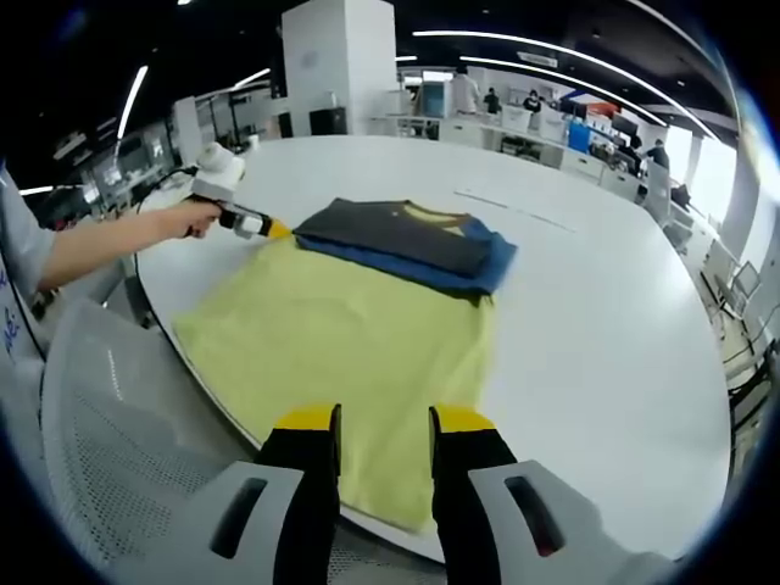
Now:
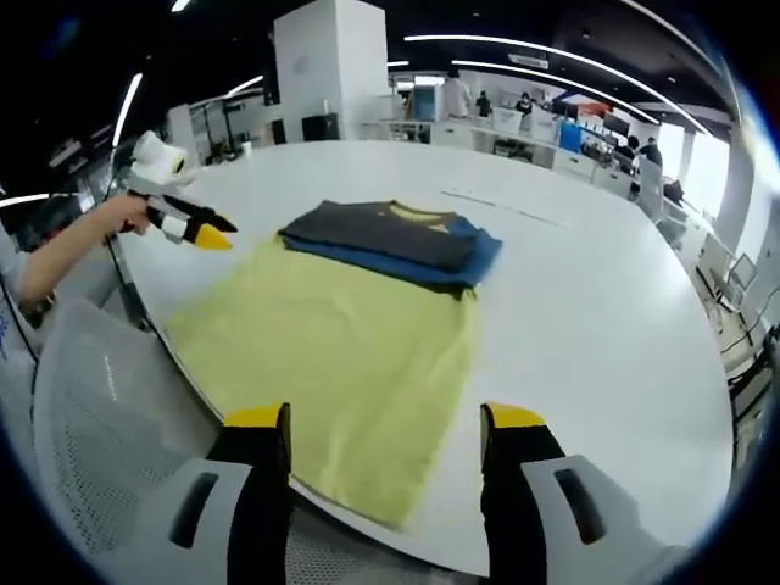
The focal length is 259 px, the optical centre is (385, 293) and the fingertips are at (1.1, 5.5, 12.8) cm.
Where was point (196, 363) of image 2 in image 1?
[206, 363]
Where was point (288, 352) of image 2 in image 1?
[303, 355]
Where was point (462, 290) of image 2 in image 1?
[480, 297]
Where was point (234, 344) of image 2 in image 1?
[246, 345]
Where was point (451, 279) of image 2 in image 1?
[468, 285]
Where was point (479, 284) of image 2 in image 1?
[496, 291]
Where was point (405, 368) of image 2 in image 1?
[423, 374]
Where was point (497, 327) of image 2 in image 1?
[513, 334]
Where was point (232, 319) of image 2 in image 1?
[243, 319]
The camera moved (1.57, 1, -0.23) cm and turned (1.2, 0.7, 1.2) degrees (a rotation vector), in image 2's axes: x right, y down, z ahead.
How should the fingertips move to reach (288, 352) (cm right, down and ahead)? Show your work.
In image 1: (303, 355)
Lens distortion: too large to triangulate
Depth ≈ 23.8 cm
Right of the camera ≈ -9.6 cm
Down from the camera ≈ 5.8 cm
Offset = (right, down, depth) − fingertips = (-9.6, 5.8, 23.8) − (1.1, 5.5, 12.8) = (-10.7, 0.3, 11.0) cm
Between the fingers? no
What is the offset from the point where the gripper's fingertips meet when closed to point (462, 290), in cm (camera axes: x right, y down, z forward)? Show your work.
In image 1: (480, 297)
Lens distortion: too large to triangulate
Depth ≈ 28.6 cm
Right of the camera ≈ 8.8 cm
Down from the camera ≈ -0.3 cm
Offset = (right, down, depth) − fingertips = (8.8, -0.3, 28.6) − (1.1, 5.5, 12.8) = (7.7, -5.8, 15.8) cm
Between the fingers? no
